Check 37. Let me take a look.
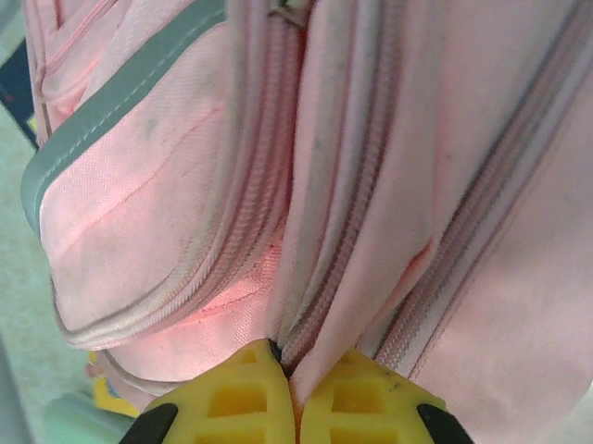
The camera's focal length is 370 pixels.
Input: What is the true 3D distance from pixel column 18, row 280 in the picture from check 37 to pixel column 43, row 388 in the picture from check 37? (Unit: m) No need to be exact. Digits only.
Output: 0.18
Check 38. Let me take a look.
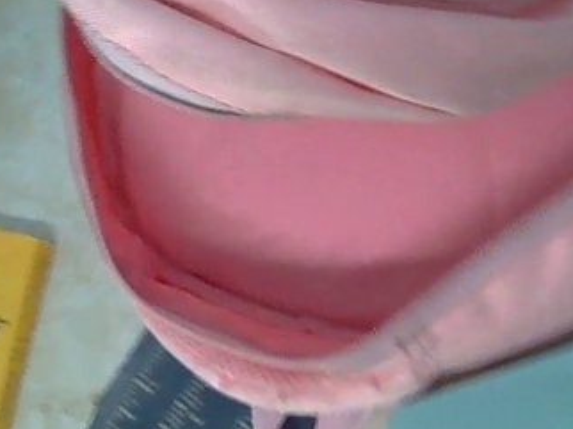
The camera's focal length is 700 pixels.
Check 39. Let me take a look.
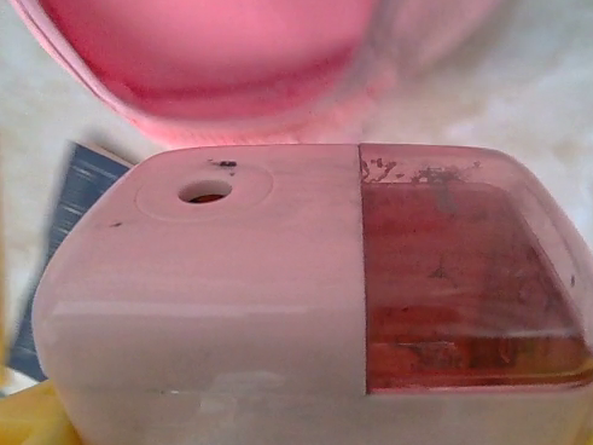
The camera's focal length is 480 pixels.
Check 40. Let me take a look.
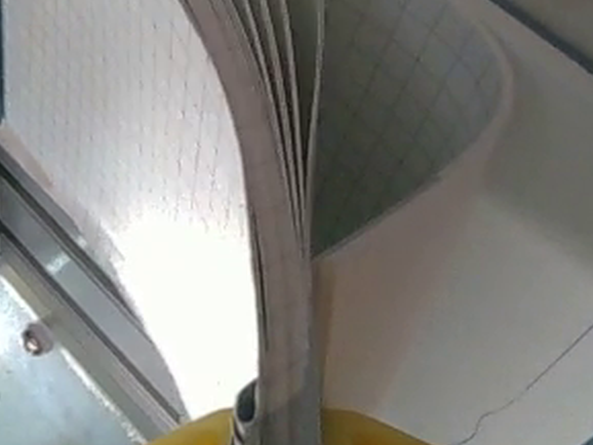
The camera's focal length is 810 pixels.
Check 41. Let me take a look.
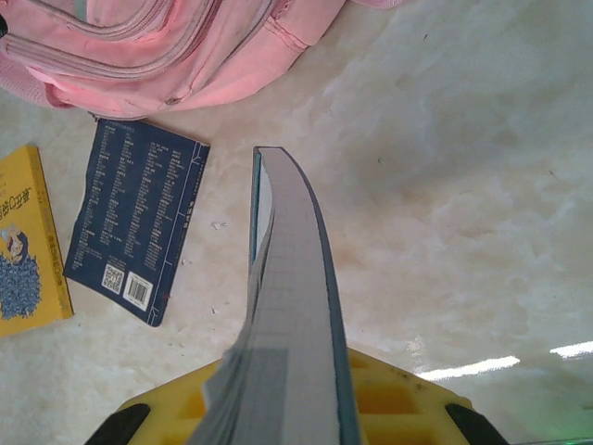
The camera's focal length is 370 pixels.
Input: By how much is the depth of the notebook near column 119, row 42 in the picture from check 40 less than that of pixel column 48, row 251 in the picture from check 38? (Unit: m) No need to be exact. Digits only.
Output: 0.29
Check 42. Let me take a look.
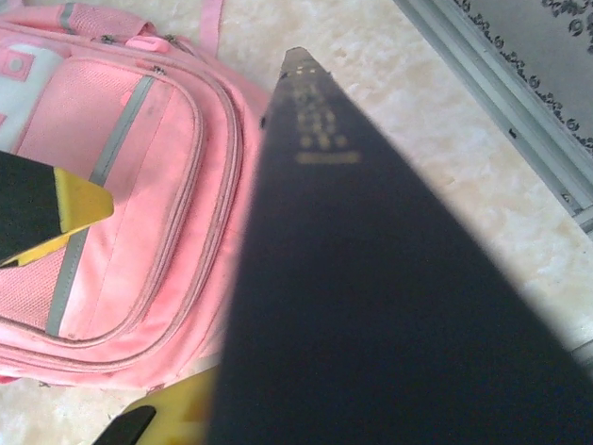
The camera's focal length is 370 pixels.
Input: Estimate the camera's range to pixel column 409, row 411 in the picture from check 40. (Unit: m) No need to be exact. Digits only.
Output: 0.14
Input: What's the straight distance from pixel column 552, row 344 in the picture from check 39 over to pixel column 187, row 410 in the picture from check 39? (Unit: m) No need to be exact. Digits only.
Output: 0.05
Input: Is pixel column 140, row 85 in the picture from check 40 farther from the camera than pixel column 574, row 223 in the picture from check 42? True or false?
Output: False.
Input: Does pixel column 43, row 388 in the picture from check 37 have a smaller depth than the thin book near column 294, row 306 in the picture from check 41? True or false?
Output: False.
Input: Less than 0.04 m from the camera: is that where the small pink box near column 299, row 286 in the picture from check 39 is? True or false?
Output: False.
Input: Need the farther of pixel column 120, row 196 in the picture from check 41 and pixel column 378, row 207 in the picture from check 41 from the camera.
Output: pixel column 120, row 196 in the picture from check 41
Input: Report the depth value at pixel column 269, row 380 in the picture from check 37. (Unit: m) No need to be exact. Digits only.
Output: 0.07
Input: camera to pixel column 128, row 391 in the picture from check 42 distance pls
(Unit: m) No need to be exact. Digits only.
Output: 0.37
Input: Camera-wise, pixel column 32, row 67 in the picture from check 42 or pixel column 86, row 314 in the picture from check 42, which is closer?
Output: pixel column 86, row 314 in the picture from check 42
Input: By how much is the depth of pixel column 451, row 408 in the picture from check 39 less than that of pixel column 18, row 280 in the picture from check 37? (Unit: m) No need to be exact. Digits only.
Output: 0.50
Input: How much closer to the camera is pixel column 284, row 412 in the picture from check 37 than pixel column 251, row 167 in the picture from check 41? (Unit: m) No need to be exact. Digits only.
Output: 0.25
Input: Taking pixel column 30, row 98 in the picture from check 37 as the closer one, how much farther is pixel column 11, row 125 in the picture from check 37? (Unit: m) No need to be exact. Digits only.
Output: 0.09
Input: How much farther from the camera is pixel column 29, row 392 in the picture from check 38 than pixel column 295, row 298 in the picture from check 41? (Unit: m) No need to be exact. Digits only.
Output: 0.35
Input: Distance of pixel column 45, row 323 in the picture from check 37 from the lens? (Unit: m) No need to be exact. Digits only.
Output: 0.54
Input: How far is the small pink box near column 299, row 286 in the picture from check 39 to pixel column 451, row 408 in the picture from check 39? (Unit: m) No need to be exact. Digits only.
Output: 0.03
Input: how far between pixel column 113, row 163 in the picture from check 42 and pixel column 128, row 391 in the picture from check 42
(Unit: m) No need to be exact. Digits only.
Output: 0.24
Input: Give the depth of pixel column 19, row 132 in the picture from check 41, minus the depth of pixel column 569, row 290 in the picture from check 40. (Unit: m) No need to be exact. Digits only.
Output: 0.34
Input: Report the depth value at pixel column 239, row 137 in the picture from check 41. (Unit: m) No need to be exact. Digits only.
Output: 0.32
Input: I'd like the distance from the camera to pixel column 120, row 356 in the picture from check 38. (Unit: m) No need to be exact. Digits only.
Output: 0.39
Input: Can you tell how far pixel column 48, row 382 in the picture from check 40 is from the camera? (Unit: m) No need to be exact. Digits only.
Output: 0.31
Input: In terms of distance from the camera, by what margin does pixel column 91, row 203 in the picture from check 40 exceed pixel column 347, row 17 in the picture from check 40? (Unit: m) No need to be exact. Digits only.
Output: 0.07
